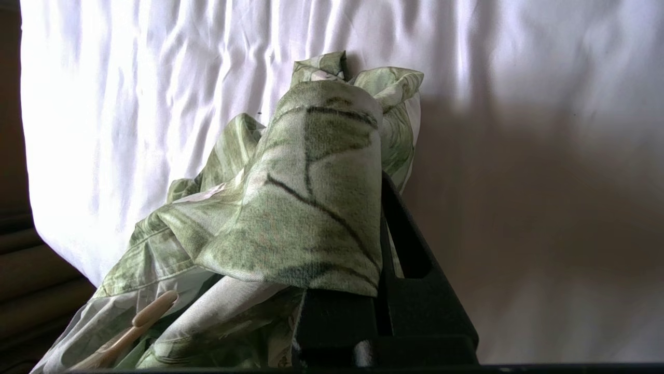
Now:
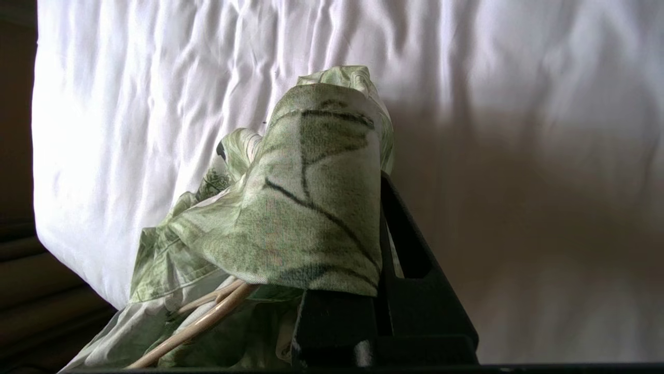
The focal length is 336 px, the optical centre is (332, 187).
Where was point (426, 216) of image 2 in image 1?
[440, 219]
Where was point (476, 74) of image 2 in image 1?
[500, 55]
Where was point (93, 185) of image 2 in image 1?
[86, 179]
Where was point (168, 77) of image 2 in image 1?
[155, 64]
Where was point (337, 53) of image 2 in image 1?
[338, 34]
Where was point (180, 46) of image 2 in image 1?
[166, 29]
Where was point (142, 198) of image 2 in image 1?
[136, 194]
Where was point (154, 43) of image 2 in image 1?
[140, 26]
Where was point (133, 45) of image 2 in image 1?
[118, 29]
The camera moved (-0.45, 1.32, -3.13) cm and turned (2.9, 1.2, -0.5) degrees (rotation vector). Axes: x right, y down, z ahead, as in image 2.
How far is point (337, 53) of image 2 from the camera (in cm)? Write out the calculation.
Same point in image 1: (338, 34)
Lens distortion: small
With the camera's turn undone = (338, 34) rotated by (-2.9, -1.2, 0.5) degrees = (332, 54)
Shift in x = 332 - 337 = -5 px, too small to triangulate
Estimated depth ≈ 30.1 cm
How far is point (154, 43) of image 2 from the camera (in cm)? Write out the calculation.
Same point in image 1: (140, 26)
Lens distortion: small
With the camera's turn undone = (140, 26) rotated by (-2.9, -1.2, 0.5) degrees = (136, 43)
Shift in x = 136 - 154 = -18 px
Pixels from centre = 136 - 332 = -196 px
Depth = (focal length × move right - pixels from centre × move ahead) / shift = (336 × (-0.45) - (-196) × (-3.13)) / (-18) = (-151.2 - 613.48) / (-18) = -764.68 / (-18) = 42.5 cm
